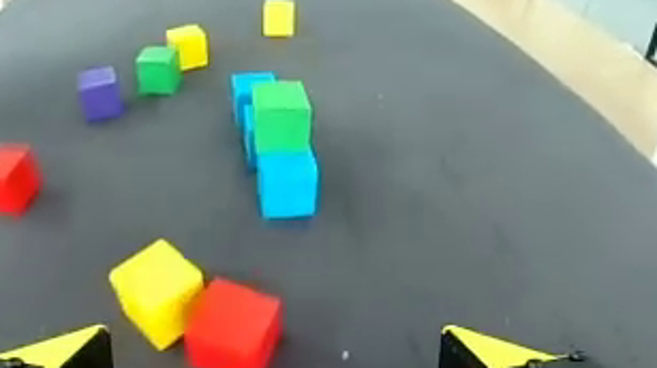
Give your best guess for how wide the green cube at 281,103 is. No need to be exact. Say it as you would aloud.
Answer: three centimetres
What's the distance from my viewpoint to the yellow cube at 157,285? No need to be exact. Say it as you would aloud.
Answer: eighteen centimetres
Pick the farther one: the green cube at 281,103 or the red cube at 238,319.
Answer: the green cube
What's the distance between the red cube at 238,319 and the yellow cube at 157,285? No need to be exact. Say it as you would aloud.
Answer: four centimetres
